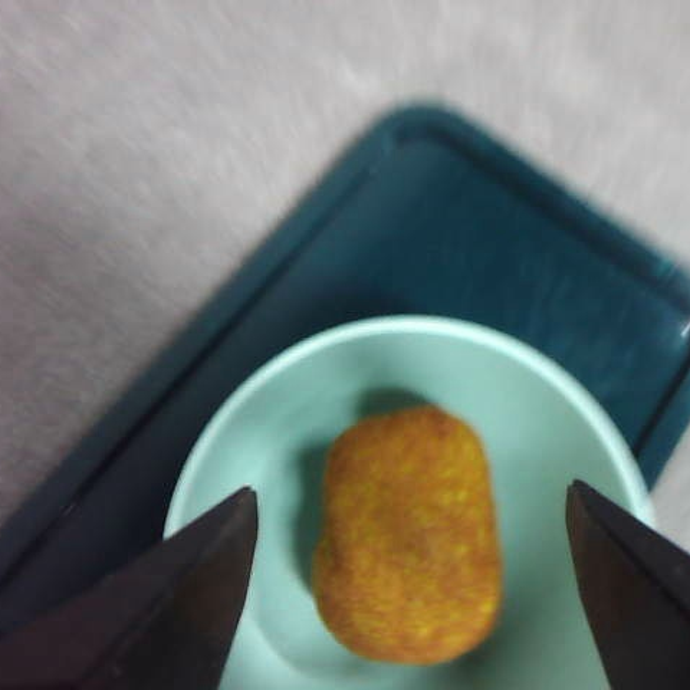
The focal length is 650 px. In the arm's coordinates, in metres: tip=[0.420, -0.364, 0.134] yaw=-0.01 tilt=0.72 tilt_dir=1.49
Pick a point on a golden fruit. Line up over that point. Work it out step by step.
Golden fruit: pixel (407, 535)
Where the gripper would land: (405, 529)
Offset right in the picture: about 0.001 m
Offset up in the picture: about -0.001 m
Picture right, in the arm's axes = (cos(yaw), sin(yaw)) = (cos(-0.01), sin(-0.01)) = (1.000, -0.010)
Picture up, in the arm's axes = (-sin(yaw), cos(yaw)) = (0.010, 1.000)
Move = offset right * picture right + offset up * picture up = 0.001 * (1.000, -0.010) + (-0.001) * (0.010, 1.000) = (0.001, -0.001) m
New position = tip + move = (0.420, -0.364) + (0.001, -0.001) = (0.421, -0.365) m
Length of the move = sqrt(0.001^2 + (-0.001)^2) = 0.001 m
Lined up before moving (within 0.02 m)? 0.001 < 0.02, so yes
